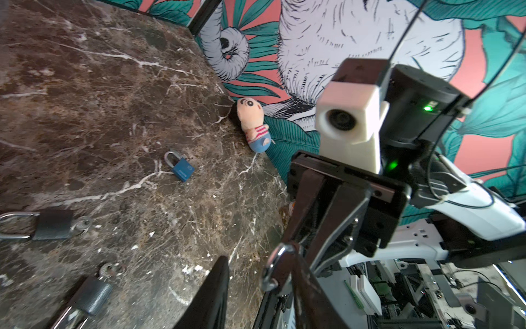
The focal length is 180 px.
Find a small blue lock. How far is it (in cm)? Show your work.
Location: (181, 169)
Edges: (166, 153), (189, 176)
Size in pixels = √((189 - 166)² + (176 - 153)²) = 33 px
Actual size ≈ 6.6 cm
Distance from the camera = focal length · actual size / size in pixels = 180 · 6.6 / 33 = 36.0 cm
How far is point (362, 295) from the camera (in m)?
0.72
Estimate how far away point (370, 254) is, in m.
0.16
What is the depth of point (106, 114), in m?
0.32
